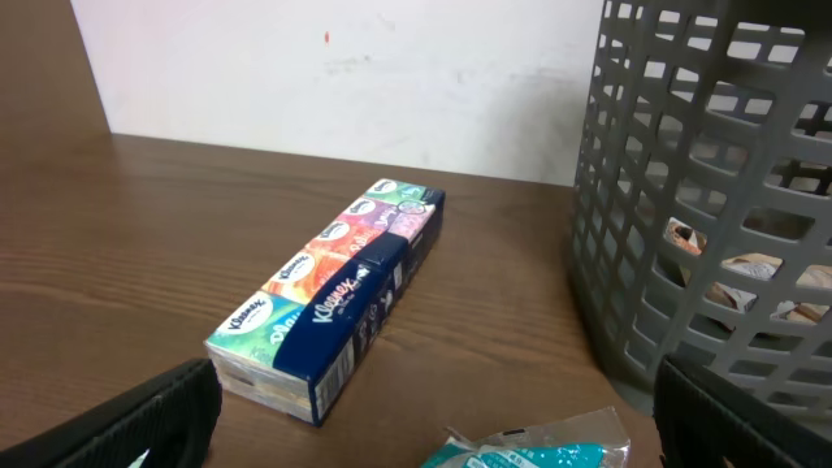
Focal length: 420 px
Would the pale green packet at 579,442 survive a crop that discards the left half of the image? Yes.
Would lifting the tissue box at 287,346 straight up in the picture leave it on the left side of the image? Yes.
Which half of the frame is the better place to drop a tool that must not touch the pale green packet at 579,442, left or right? Left.
